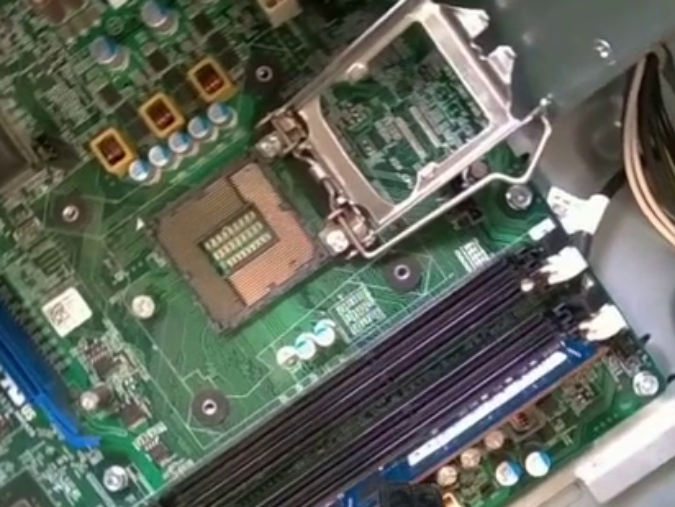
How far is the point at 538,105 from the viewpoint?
0.180 metres

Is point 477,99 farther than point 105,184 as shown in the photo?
No

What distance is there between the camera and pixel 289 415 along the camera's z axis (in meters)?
0.198

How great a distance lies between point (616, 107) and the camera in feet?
0.682

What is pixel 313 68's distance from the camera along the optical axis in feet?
0.674

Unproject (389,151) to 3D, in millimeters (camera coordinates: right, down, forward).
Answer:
(16, -31, 204)

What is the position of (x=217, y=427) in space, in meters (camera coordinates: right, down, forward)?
(-0.039, 0.056, 0.206)

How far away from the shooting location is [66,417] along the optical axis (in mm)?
195

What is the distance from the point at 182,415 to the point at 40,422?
4.6cm

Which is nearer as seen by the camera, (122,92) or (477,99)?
(477,99)

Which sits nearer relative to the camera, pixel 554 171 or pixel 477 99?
pixel 477 99

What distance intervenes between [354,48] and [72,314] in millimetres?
119

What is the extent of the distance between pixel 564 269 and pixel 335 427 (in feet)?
0.274

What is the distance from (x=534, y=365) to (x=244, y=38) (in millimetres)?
133

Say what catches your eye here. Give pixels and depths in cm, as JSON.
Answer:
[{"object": "open processor socket", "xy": [241, 240], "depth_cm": 20.5}, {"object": "ram", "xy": [495, 404], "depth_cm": 18.2}]

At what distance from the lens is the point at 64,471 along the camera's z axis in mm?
208

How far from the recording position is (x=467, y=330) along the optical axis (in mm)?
197

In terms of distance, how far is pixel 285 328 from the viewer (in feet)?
0.672
